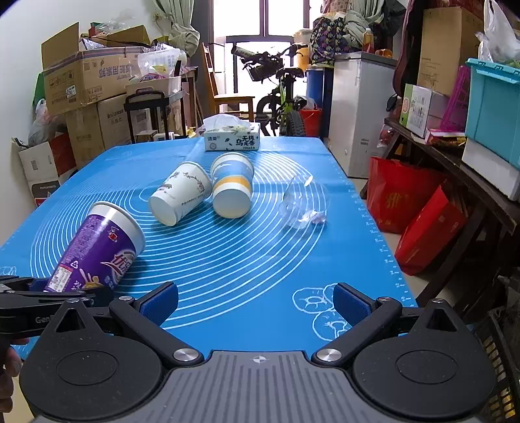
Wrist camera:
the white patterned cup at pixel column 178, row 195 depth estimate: 0.30 metres
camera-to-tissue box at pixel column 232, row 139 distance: 0.54 metres
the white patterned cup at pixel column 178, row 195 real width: 0.06 metres
